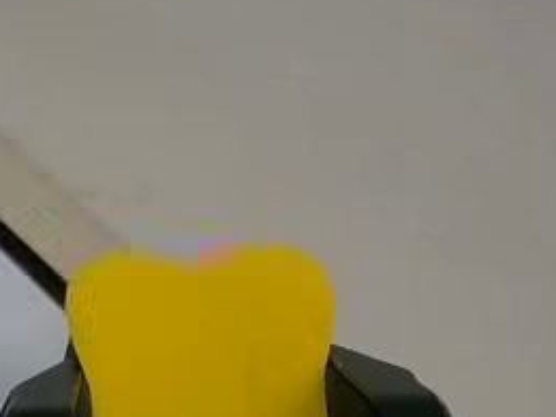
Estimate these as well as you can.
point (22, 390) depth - 8.4 cm.
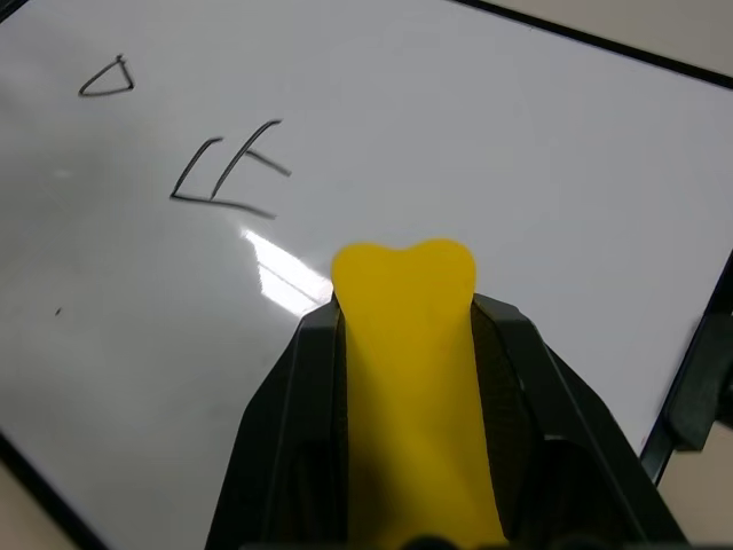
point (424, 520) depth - 8.1 cm.
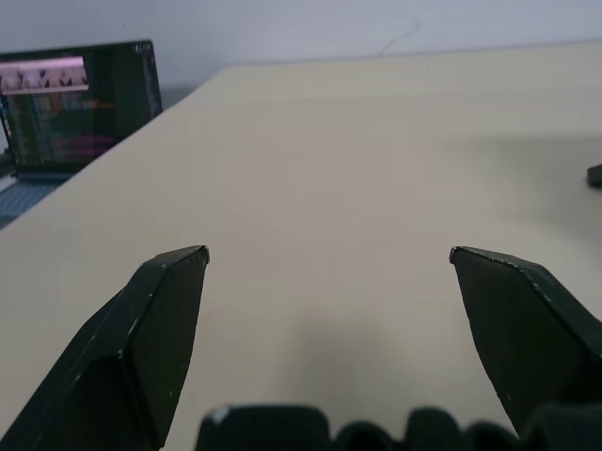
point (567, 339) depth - 6.2 cm.
